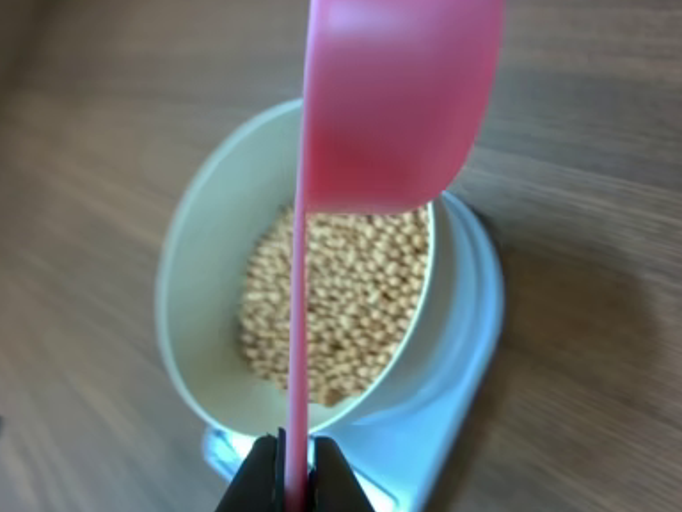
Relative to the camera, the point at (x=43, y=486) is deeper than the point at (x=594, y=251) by 215 mm.
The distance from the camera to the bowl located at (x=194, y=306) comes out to 329 mm.
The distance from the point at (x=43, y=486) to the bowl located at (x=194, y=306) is 319 mm.
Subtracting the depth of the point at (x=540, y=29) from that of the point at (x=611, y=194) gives -48 mm.
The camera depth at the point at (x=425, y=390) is 288 mm.
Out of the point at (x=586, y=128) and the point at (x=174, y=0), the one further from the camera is the point at (x=174, y=0).
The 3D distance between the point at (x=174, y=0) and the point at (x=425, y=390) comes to 513 mm.
